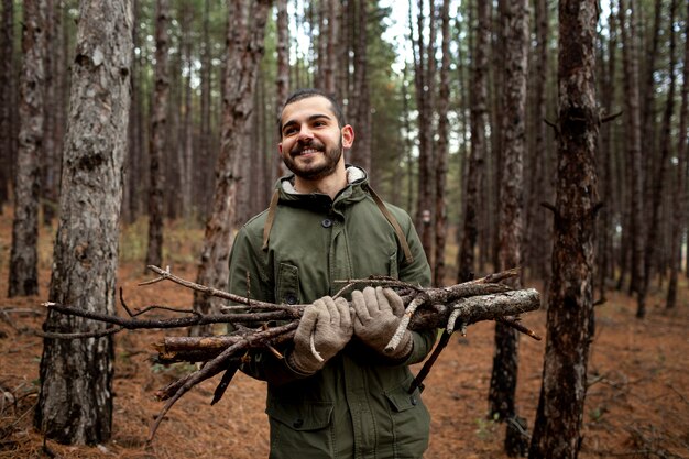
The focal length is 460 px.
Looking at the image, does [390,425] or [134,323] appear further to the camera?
[390,425]

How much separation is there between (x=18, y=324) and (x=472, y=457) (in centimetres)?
601

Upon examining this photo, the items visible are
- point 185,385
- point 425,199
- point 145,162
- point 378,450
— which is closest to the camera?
point 185,385

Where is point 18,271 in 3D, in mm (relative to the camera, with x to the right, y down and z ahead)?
(-5239, 671, 7352)

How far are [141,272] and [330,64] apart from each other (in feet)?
21.7

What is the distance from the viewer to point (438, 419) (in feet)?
20.8

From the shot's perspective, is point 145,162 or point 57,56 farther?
point 145,162

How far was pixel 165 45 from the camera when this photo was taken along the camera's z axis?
1048cm

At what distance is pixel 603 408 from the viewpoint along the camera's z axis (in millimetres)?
6234

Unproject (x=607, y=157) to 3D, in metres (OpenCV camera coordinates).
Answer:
(8.88, -2.42, 15.49)

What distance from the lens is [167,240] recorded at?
15.7 meters

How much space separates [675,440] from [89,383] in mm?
5884

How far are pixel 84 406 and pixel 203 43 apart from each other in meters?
26.8

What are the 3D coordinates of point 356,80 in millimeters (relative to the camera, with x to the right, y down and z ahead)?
(370, -4758, 14664)

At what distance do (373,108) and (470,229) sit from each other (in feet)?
61.7

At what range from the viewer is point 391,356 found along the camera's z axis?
80.4 inches

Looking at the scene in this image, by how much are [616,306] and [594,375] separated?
8094mm

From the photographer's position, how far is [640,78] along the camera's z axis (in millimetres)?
20062

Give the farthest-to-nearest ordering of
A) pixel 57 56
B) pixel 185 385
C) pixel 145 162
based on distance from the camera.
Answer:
pixel 145 162
pixel 57 56
pixel 185 385

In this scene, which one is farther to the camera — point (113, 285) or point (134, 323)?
point (113, 285)

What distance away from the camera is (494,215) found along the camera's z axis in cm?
1786

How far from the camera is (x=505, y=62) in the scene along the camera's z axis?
247 inches

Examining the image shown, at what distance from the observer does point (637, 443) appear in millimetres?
5238
